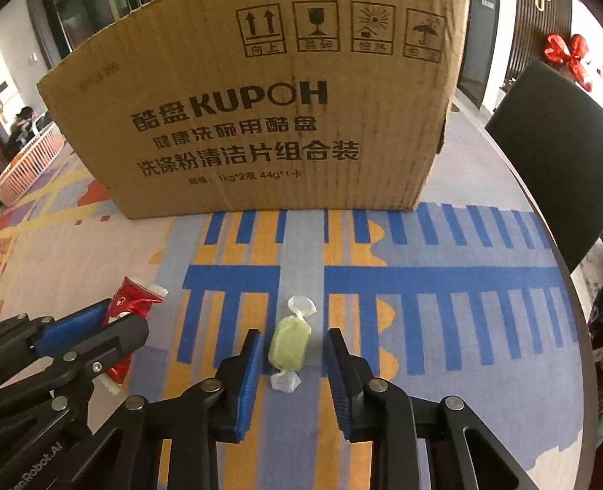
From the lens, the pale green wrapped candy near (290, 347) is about 4.5 in away.
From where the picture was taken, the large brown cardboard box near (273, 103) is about 4.2 in away.
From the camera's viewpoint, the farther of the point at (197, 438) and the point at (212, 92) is the point at (212, 92).
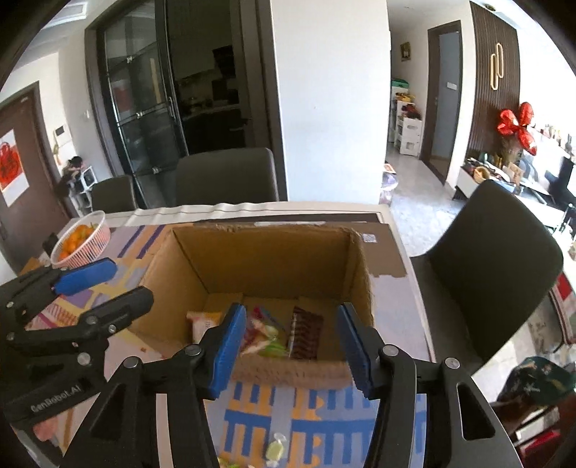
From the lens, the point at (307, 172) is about 50.6 in away.
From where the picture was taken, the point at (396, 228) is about 18.6 in away.
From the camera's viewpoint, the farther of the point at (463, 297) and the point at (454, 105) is the point at (454, 105).
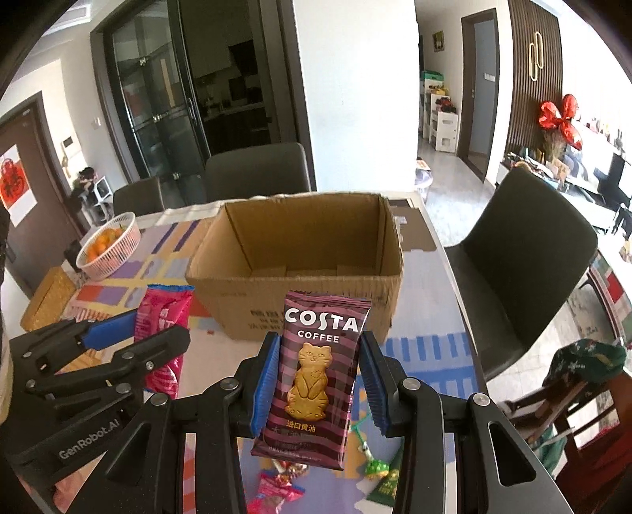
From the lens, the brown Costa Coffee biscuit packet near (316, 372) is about 4.2 in away.
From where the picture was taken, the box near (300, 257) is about 15.9 in away.
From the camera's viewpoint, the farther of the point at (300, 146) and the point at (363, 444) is the point at (300, 146).
